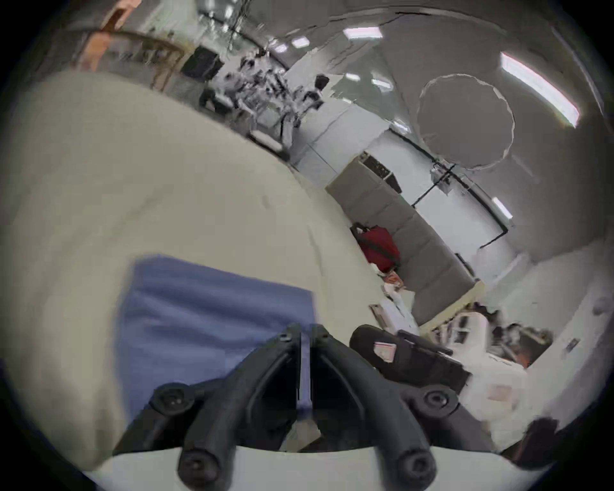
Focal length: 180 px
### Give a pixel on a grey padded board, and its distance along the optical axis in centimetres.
x=418, y=232, 83.6cm

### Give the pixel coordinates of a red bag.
x=379, y=246

